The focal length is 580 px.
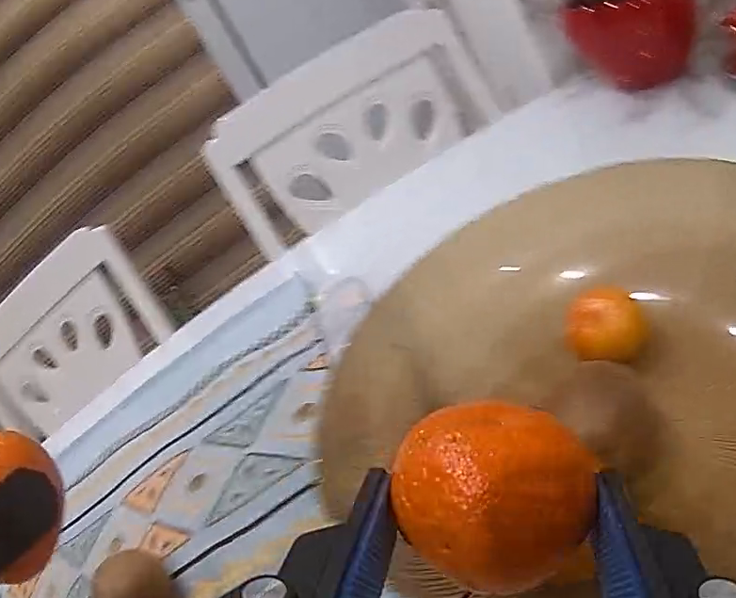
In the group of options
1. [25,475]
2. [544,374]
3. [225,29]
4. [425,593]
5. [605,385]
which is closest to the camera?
[25,475]

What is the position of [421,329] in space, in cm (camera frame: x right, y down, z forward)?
(3.1, 1.7, 33.6)

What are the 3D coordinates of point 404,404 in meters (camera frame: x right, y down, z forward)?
(0.019, 0.058, 0.316)

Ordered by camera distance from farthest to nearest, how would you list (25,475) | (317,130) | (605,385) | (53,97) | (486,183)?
(53,97)
(317,130)
(486,183)
(605,385)
(25,475)

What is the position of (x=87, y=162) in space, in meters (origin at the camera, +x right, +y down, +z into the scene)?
(-0.938, -0.448, 1.721)

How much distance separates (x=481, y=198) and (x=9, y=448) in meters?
0.47

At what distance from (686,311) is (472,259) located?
130mm

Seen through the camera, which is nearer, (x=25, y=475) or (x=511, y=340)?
(x=25, y=475)

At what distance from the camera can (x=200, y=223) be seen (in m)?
1.89

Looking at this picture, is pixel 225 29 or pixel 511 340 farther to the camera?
pixel 225 29

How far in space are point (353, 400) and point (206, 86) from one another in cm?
166.3

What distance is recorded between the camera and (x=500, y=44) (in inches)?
29.53

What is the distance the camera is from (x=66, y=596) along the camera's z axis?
0.39 m

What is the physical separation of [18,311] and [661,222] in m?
0.87

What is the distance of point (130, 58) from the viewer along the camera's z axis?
5.345 ft

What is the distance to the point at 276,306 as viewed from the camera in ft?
1.89

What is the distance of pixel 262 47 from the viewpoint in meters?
1.10

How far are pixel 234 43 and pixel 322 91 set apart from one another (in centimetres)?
49.1

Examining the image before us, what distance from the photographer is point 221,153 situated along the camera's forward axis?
0.74m

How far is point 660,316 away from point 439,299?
128mm

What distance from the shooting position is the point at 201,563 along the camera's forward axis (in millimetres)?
338

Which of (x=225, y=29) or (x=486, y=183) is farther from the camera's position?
(x=225, y=29)

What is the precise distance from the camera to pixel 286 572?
8.8 centimetres
